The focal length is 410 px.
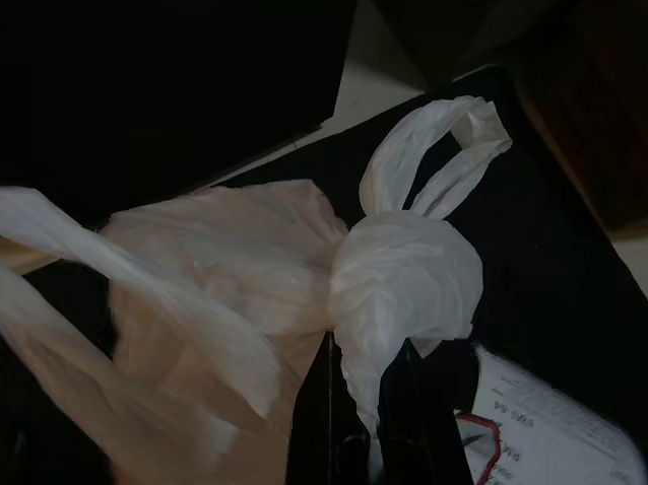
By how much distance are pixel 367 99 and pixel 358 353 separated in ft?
2.73

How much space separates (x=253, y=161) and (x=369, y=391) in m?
0.76

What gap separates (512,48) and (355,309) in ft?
3.00

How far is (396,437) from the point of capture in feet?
0.24

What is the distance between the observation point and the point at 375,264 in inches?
3.68

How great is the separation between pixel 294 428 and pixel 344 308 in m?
0.02

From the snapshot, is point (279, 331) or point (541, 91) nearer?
point (279, 331)

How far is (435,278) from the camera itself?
0.336ft

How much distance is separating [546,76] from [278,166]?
21.78 inches

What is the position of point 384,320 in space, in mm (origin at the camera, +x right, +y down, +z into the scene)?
(12, 15, 81)

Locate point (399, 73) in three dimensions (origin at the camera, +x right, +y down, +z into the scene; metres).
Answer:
(0.160, -0.358, 0.864)

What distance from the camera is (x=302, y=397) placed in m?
0.08

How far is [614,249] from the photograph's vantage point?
745 millimetres

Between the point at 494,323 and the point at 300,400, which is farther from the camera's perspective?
the point at 494,323

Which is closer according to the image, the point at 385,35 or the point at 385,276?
the point at 385,276

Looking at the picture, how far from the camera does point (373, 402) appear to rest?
0.08 metres

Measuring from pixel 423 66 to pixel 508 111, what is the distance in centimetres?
19.7

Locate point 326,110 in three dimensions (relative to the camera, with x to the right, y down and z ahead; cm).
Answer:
(0.4, -23.4, 72.4)

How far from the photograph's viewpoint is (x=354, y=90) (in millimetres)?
846

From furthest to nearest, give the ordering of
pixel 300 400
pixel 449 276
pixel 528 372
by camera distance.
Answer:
pixel 528 372, pixel 449 276, pixel 300 400

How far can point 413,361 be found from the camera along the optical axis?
80mm

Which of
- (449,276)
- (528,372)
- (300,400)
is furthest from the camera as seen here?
(528,372)

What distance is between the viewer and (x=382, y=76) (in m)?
0.86
